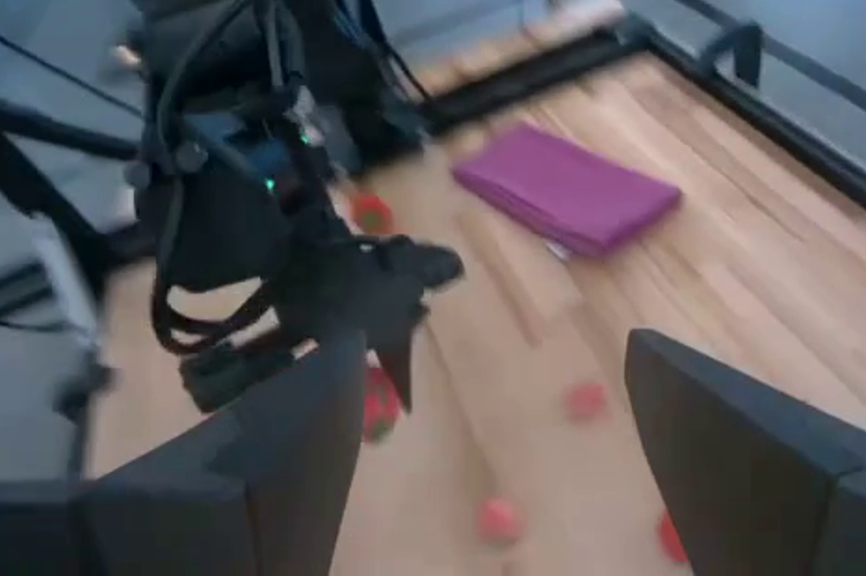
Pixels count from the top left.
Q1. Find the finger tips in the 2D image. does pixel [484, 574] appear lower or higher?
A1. Lower.

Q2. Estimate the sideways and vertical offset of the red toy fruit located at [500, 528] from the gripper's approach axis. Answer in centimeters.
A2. 2.4 cm to the right and 27.0 cm down.

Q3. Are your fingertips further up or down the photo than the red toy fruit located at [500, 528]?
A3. Up.

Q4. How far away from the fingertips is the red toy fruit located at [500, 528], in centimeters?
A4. Approx. 34.7 cm.

